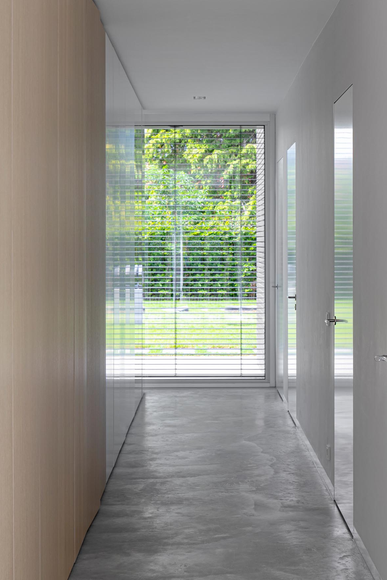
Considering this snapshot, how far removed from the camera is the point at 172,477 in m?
4.76

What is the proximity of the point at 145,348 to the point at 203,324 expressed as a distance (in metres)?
0.69

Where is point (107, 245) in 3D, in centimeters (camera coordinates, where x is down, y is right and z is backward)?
(-28, -54, -459)

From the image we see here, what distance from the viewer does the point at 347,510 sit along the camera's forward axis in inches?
156

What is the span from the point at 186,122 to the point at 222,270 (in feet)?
5.45

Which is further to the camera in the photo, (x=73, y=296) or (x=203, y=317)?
(x=203, y=317)

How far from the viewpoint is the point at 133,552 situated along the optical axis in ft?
11.6

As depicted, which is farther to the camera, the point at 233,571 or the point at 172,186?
the point at 172,186

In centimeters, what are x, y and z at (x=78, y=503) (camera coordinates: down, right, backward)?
(102, -55, -348)

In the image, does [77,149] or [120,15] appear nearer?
[77,149]

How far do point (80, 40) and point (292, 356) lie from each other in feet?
12.1

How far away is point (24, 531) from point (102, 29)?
3.09 meters

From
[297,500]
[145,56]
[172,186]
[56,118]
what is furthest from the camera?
[172,186]

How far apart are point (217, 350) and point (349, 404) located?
428 cm

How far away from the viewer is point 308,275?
5.25 metres

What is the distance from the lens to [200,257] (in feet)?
26.5

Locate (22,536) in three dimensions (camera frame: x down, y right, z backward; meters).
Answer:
(0.80, -0.55, -2.37)

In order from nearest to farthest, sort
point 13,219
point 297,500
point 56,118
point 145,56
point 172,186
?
point 13,219 < point 56,118 < point 297,500 < point 145,56 < point 172,186

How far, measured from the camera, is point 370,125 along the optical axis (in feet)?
10.7

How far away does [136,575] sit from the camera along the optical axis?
3285mm

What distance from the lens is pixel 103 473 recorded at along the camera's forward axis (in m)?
4.38

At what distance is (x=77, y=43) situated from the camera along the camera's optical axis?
3.45 metres

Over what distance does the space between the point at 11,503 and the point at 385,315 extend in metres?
1.66
